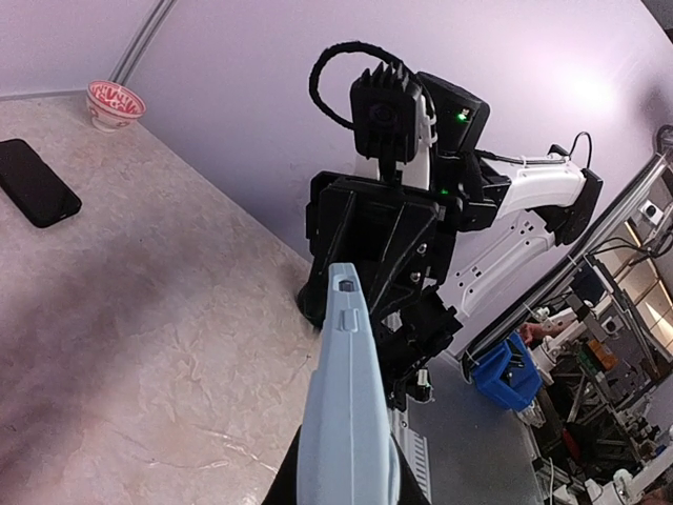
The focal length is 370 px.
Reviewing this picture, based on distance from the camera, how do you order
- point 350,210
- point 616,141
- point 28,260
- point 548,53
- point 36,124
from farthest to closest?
point 616,141, point 548,53, point 36,124, point 28,260, point 350,210

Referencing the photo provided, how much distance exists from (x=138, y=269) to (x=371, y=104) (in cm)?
33.0

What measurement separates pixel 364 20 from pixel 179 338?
0.611m

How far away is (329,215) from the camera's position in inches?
8.72

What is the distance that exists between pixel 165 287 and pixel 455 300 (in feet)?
1.302

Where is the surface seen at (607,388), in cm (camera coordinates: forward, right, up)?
(289.9, 273.0, -137.1)

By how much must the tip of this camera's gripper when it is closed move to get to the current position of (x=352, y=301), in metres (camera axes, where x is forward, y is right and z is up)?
(0.009, 0.003, 0.037)

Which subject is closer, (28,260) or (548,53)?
(28,260)

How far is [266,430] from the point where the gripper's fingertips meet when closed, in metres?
0.287

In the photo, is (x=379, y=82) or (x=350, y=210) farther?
(x=350, y=210)

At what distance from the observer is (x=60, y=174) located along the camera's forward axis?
1.252 feet

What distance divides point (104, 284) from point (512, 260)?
530mm

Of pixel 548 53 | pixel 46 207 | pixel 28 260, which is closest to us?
pixel 28 260

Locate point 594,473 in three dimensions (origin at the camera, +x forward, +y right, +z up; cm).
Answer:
(231.9, 227.1, -195.0)

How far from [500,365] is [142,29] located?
1066mm

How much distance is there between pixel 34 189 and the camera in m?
0.317

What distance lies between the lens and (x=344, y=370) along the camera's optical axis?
0.229 feet

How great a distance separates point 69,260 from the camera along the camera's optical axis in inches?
12.35

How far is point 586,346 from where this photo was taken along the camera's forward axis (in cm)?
350.1

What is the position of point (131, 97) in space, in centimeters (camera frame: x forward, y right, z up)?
(55.8, -37.0, 28.1)

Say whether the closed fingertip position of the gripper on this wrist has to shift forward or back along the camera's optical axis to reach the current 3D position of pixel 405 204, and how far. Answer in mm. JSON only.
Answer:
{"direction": "forward", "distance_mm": 120}

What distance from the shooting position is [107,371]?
267 mm

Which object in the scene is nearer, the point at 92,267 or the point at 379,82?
the point at 379,82

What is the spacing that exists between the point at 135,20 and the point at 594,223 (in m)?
1.068

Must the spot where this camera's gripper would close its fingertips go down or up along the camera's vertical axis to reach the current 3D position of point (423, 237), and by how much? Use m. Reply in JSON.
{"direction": "up", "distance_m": 0.060}

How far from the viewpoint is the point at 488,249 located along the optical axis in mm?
540

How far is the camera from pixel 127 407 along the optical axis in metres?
0.257
